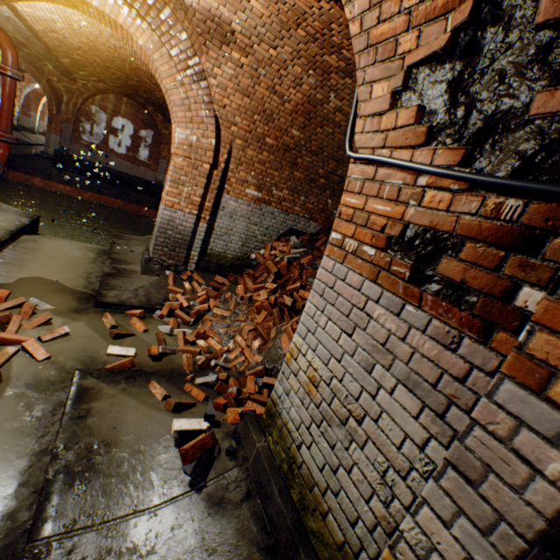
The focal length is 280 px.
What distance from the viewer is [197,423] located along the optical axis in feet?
8.38

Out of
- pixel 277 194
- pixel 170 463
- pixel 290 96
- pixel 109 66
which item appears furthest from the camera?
pixel 109 66

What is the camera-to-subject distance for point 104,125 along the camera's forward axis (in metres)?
16.2

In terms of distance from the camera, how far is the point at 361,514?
146 centimetres

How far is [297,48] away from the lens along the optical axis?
426cm

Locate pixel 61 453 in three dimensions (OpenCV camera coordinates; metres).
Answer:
(-1.73, 1.38, 2.22)

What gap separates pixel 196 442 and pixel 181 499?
1.22 feet

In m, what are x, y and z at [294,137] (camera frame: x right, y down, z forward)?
(0.30, -2.96, 5.83)

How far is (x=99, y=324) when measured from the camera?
411 centimetres

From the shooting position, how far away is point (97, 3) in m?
4.10

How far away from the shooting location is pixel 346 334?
5.78 feet

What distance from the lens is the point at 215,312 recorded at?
5168 mm

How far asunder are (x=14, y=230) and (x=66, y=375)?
15.2 ft

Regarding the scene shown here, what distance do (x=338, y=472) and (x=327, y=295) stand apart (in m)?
1.07

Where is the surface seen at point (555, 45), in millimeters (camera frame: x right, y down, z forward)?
(952, -812, 968)

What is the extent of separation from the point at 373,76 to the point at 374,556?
8.59ft

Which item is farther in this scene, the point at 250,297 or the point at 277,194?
the point at 277,194

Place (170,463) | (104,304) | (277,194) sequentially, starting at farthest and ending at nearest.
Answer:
(277,194) > (104,304) > (170,463)

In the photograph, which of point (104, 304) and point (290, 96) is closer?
point (104, 304)

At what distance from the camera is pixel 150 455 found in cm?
238

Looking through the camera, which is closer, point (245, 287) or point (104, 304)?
point (104, 304)

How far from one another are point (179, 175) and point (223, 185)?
91 cm

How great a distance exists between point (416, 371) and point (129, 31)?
6054mm
